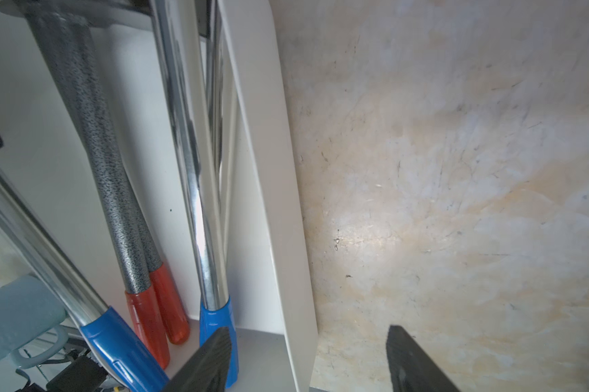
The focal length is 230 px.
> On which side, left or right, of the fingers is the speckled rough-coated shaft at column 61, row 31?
Confirmed: left.
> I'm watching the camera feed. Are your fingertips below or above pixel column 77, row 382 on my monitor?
In the shot, the fingertips are above pixel column 77, row 382.
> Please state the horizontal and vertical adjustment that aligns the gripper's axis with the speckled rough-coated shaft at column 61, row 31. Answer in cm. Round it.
Shift 18 cm to the left and 11 cm up.
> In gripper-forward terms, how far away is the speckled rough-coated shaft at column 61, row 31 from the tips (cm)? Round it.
13 cm in the pointing direction.
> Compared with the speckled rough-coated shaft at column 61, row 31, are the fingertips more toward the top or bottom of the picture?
The fingertips are nearer the bottom of the picture than the speckled rough-coated shaft at column 61, row 31.
